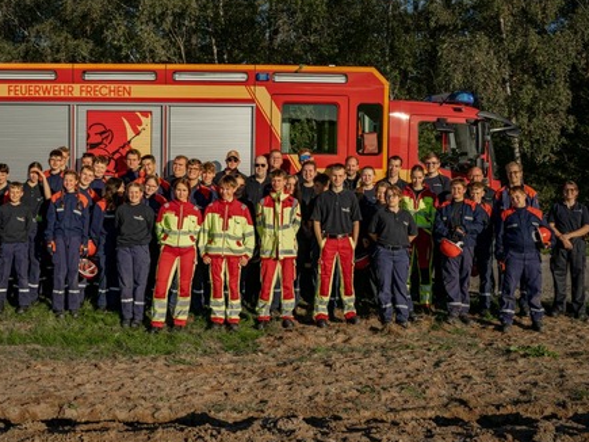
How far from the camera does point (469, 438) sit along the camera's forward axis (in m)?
4.93

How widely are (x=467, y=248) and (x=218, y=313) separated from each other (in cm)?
307

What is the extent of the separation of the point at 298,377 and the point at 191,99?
5557mm

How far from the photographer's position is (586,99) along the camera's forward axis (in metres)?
24.6

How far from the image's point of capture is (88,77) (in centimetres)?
1076

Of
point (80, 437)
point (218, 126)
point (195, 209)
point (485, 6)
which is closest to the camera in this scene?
point (80, 437)

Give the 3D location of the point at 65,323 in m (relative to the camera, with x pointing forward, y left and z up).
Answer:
(8.32, 2.61, -1.17)

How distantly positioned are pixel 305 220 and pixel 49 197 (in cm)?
328

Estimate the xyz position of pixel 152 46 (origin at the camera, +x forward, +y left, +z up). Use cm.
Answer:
(2085, 408, 500)

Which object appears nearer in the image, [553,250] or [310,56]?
[553,250]

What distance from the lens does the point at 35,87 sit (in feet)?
35.4

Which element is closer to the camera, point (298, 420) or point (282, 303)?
point (298, 420)

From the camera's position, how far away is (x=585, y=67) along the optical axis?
23.1 metres

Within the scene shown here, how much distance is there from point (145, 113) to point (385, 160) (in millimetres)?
3662

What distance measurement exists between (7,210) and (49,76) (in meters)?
2.98

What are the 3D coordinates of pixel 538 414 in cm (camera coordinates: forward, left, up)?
(587, -188, -149)

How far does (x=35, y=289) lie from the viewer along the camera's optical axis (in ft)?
29.6

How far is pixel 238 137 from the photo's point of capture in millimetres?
10965

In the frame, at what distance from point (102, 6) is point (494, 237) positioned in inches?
644

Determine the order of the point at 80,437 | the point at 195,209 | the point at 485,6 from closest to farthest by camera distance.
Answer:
the point at 80,437
the point at 195,209
the point at 485,6

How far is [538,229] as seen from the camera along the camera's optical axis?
28.1 feet

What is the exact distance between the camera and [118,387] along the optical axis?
615 centimetres
